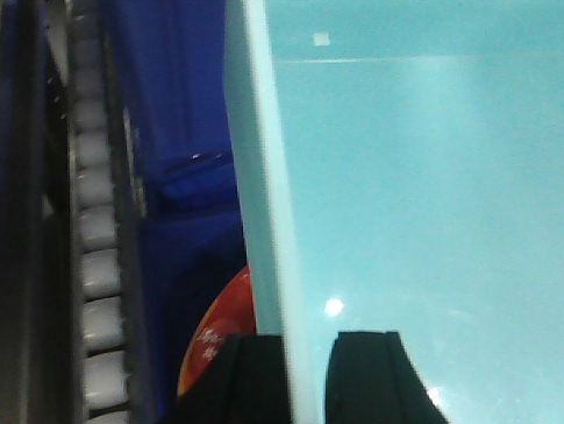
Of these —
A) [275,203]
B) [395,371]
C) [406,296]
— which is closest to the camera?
[395,371]

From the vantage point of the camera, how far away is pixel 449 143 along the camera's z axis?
0.230 metres

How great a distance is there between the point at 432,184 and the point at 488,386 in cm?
7.7

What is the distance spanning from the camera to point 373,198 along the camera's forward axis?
0.725ft

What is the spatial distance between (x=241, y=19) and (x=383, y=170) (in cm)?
10.0

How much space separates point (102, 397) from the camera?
0.358m

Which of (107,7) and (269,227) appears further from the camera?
(107,7)

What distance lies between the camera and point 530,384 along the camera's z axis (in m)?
0.208

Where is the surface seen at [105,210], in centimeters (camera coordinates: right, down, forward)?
(-12.9, -0.1, 42.7)

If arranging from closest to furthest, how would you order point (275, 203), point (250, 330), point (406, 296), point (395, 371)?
point (395, 371)
point (275, 203)
point (406, 296)
point (250, 330)

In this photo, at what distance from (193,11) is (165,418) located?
30.9 centimetres

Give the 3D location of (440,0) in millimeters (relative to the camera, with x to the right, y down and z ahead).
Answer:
(61, -81, 218)

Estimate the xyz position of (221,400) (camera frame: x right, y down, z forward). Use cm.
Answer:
(-0.9, 2.8, 8.7)

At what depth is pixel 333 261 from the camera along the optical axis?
0.215m

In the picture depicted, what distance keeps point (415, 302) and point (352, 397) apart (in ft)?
0.433

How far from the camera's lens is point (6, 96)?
0.431 metres

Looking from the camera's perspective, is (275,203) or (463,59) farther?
(463,59)

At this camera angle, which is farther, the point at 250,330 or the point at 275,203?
the point at 250,330

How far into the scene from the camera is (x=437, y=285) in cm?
21.4

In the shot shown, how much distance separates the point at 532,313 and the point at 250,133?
0.449 ft

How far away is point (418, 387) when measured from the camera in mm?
89

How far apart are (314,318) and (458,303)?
0.054 meters

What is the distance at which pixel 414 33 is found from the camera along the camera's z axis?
227mm
